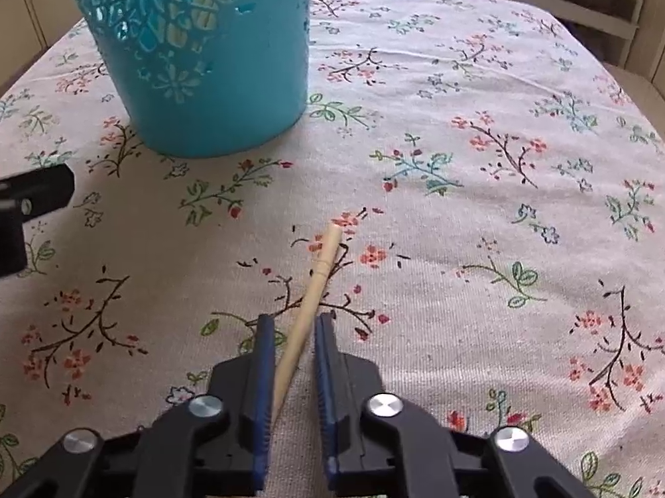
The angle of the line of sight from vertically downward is 37 degrees.
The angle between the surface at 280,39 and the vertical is 5 degrees.
